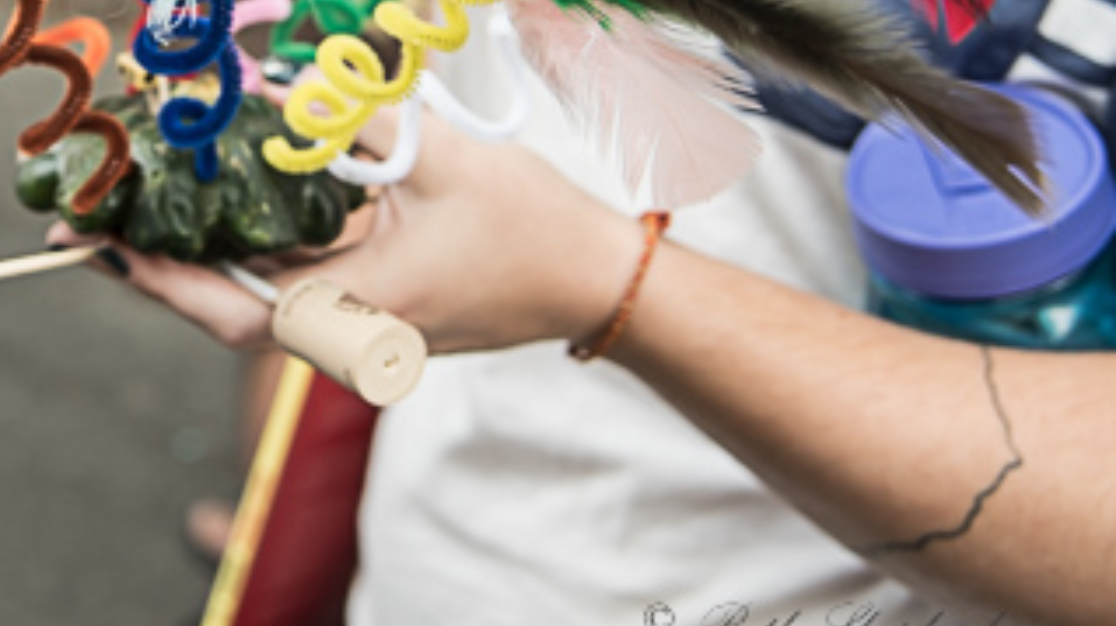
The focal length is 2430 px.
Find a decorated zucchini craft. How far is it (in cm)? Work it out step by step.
Pixel: (190, 201)
Edges: (19, 173), (355, 208)
Span in pixels = sqrt((355 - 19)^2 + (208 - 173)^2) = 338 px
Actual span ≈ 10.9 cm
Depth = focal length * actual span / span in pixels = 2430 * 10.9 / 338 = 78.4 cm
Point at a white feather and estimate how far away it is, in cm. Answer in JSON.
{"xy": [641, 96], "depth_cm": 73.1}
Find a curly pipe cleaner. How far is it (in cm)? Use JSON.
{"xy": [33, 54], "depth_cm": 73.9}
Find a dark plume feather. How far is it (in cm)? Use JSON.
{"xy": [774, 29], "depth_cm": 69.6}
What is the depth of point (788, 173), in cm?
84.3
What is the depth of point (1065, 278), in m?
0.785
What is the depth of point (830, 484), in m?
0.765
